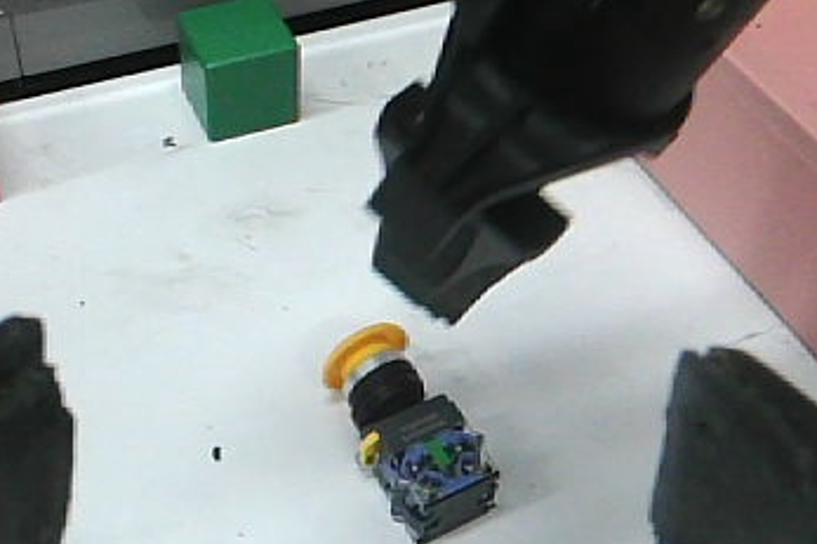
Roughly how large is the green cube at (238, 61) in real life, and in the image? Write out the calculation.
Actual span ≈ 6.4 cm
Endpoints: (227, 4), (253, 130)
Span in pixels = sqrt((253 - 227)^2 + (130 - 4)^2) = 129 px
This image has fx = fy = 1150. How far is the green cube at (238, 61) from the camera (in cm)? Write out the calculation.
Distance = focal length * actual span / span in pixels = 1150 * 6.4 / 129 = 57.1 cm
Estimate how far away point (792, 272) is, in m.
0.483
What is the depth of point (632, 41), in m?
0.263
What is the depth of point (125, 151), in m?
0.564
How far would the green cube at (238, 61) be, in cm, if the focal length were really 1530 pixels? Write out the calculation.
Distance = focal length * actual span / span in pixels = 1530 * 6.4 / 129 = 75.9 cm
